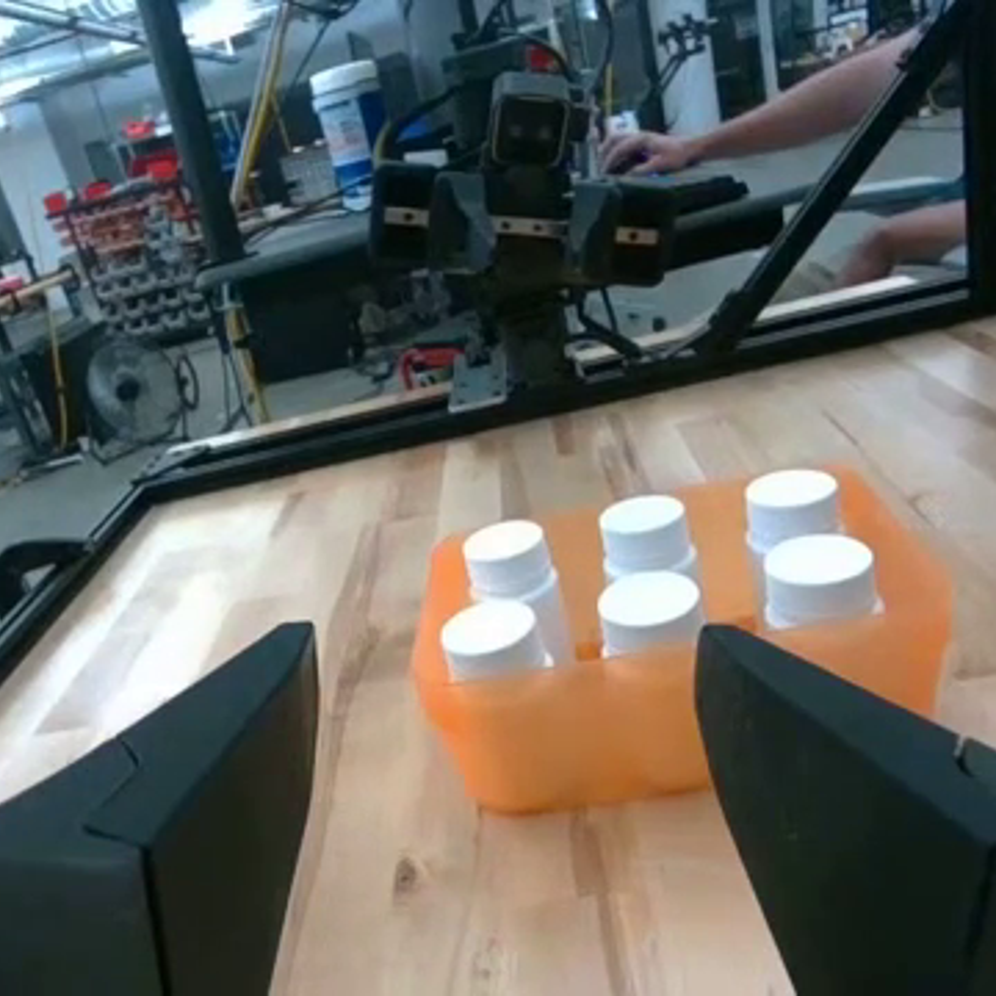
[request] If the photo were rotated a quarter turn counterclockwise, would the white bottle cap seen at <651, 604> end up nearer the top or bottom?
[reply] top
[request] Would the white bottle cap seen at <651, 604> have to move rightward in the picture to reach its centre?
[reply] no
